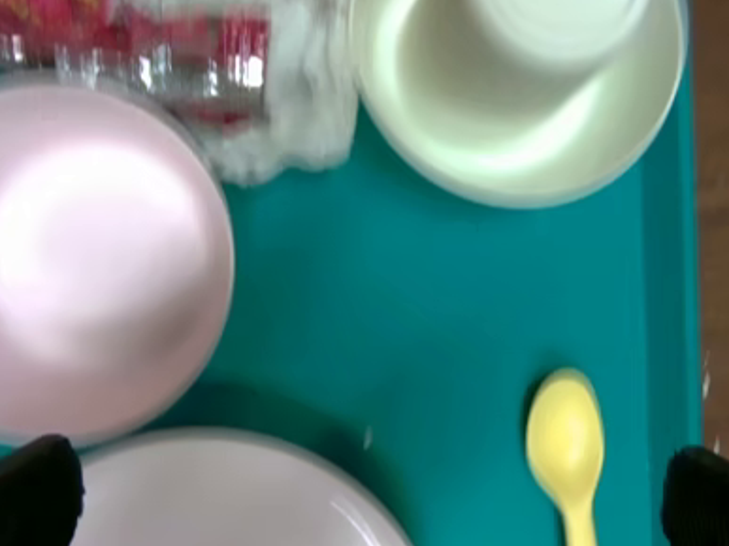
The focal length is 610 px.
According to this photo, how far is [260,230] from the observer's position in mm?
251

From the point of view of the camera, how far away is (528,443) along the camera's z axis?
0.256 m

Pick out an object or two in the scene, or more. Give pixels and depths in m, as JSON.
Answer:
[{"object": "white bowl", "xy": [421, 119], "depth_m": 0.205}, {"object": "pink bowl", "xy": [49, 253], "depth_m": 0.239}, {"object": "crumpled napkin", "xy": [279, 83], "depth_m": 0.200}]

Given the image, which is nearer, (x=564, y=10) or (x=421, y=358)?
(x=564, y=10)

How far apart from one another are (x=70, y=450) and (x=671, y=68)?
0.215m

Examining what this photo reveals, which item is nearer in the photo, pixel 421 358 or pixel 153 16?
pixel 153 16

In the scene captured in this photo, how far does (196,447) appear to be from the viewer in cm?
24.3

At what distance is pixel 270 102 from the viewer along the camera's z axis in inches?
7.87

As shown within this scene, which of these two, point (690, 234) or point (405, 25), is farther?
point (690, 234)

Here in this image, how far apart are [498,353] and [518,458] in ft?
0.152

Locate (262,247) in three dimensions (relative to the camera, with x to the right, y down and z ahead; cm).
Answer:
(-4.1, -1.0, 25.1)

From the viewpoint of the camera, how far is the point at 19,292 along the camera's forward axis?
23.5cm

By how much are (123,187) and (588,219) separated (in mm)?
192

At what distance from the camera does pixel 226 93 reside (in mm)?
200

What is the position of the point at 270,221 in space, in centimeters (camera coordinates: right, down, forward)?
(-3.8, -2.1, 25.1)

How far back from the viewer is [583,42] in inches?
6.77

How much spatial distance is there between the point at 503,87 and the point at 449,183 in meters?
0.036

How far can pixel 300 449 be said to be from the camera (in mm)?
251
